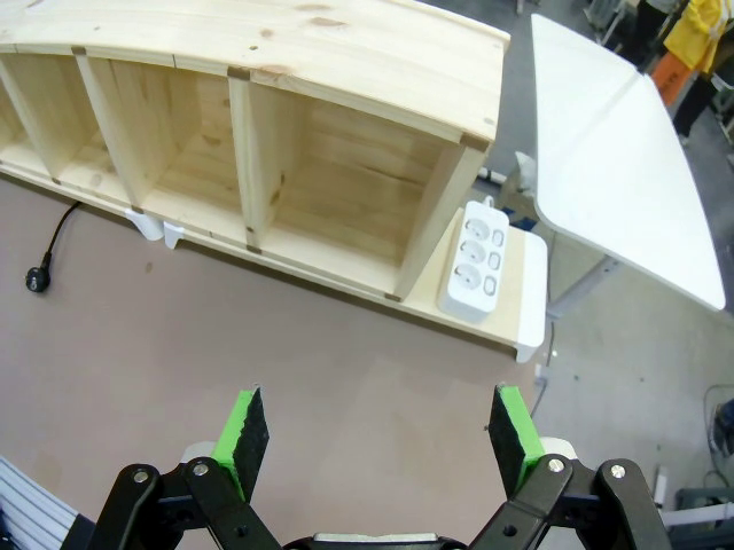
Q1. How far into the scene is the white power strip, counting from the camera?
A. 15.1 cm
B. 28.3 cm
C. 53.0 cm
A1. C

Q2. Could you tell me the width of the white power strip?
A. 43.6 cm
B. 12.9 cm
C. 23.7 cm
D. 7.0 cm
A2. D

